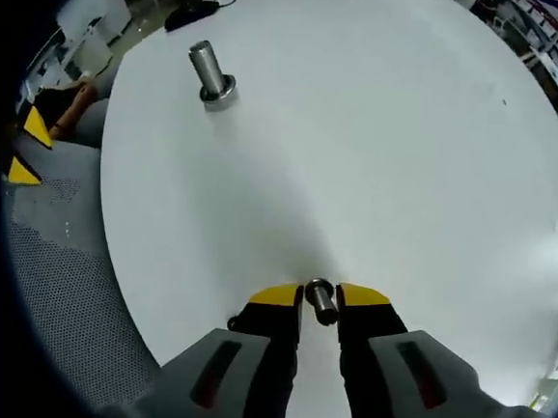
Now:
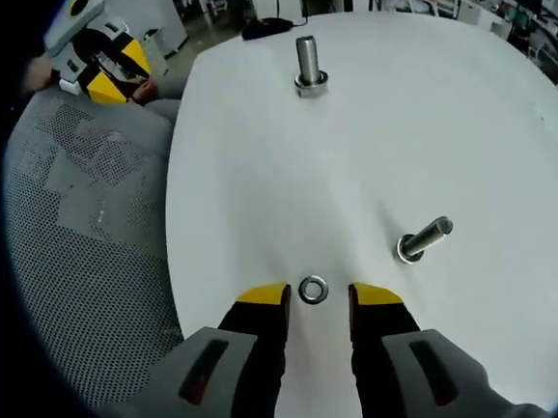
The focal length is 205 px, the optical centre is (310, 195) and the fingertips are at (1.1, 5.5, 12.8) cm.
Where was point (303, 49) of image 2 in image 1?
[200, 60]
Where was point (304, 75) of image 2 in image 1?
[207, 87]
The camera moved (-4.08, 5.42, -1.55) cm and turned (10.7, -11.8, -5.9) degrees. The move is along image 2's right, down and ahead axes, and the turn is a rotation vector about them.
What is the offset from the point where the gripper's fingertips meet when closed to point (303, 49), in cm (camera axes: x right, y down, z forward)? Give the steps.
In image 1: (200, 60)
Lens distortion: significant, but it mostly cancels in the depth
Without the rotation = (200, 60) rotated by (-10.7, 11.8, 5.9) degrees = (267, 110)
Disparity in y = 110 - 49 = 61 px
Pixels from centre = 110 - 195 = -85 px
Depth = (focal length * move down - pixels from centre * move ahead) / disparity = (205 * 5.42 - (-85) * (-1.55)) / 61 = (1111.1 - 131.75) / 61 = 979.35 / 61 = 16.1 cm
Right of the camera: about -0.7 cm
Down from the camera: about -14.0 cm
From the fingertips = (right, down, depth) - fingertips = (-0.7, -14.0, 16.1) - (1.1, 5.5, 12.8) = (-1.8, -19.5, 3.3) cm
Between the fingers? no
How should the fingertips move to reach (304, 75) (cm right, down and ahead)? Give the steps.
In image 1: (207, 87)
Lens distortion: significant, but it mostly cancels in the depth
Without the rotation = (207, 87) rotated by (-10.7, 11.8, 5.9) degrees = (269, 131)
Disparity in y = 131 - 75 = 56 px
Pixels from centre = 131 - 195 = -64 px
Depth = (focal length * move down - pixels from centre * move ahead) / disparity = (205 * 5.42 - (-64) * (-1.55)) / 56 = (1111.1 - 99.2) / 56 = 1011.9 / 56 = 18.1 cm
Right of the camera: about -0.6 cm
Down from the camera: about -12.1 cm
From the fingertips = (right, down, depth) - fingertips = (-0.6, -12.1, 18.1) - (1.1, 5.5, 12.8) = (-1.7, -17.6, 5.3) cm
Between the fingers? no
